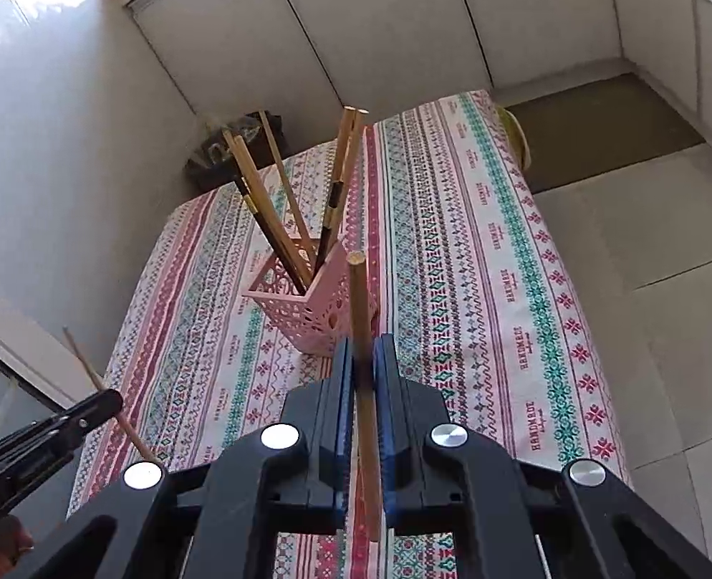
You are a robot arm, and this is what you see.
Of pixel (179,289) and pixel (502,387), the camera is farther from pixel (179,289).
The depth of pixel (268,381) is 17 inches.
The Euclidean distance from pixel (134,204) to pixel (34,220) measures 11 inches.
